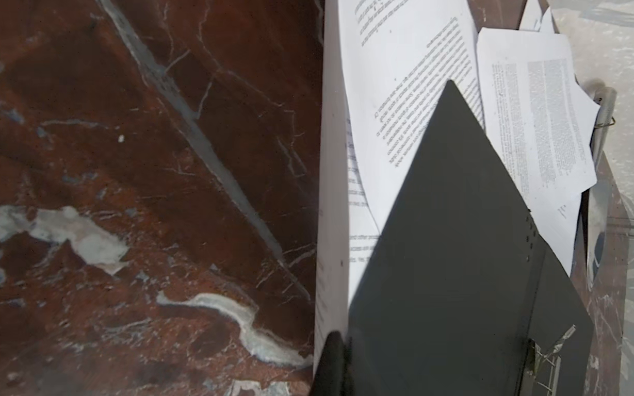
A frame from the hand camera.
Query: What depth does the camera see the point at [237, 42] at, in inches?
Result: roughly 6.4 in
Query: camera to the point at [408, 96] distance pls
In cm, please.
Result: roughly 24.1 cm
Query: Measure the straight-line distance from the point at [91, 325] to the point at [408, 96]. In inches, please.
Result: roughly 8.3 in
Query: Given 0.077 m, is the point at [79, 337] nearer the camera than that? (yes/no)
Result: no
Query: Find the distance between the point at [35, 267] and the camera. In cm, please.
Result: roughly 12.8 cm
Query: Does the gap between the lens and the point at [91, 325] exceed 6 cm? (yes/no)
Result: yes
